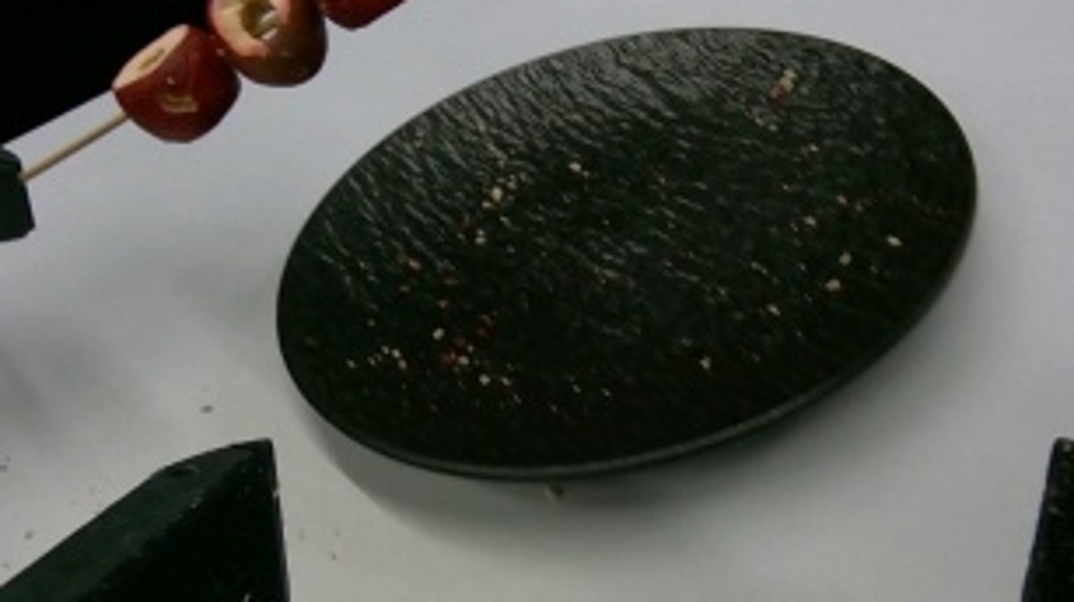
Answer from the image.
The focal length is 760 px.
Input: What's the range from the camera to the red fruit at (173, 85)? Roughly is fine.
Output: 201 millimetres
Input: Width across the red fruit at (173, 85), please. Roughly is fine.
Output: 31 millimetres
